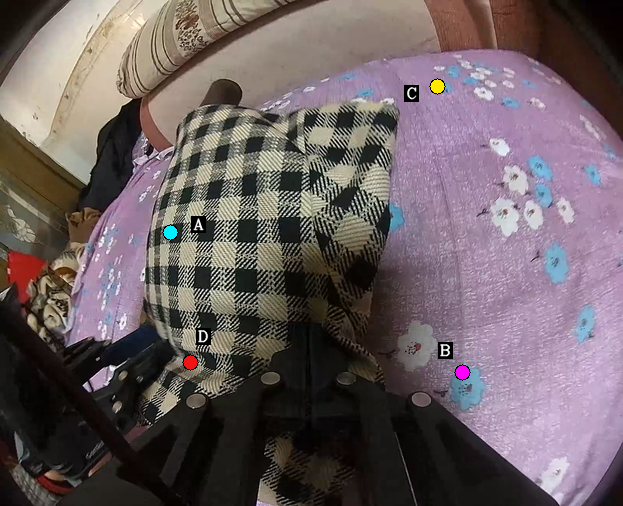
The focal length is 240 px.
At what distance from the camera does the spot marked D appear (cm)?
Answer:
About 12.1 centimeters.
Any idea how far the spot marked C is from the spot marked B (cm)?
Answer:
About 27.9 centimeters.
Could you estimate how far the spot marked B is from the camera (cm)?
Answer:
About 9.5 centimeters.
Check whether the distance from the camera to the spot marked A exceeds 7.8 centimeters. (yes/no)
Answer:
Yes.
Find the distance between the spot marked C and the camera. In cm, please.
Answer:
About 18.0 centimeters.
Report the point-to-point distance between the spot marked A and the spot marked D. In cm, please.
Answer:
About 7.6 centimeters.
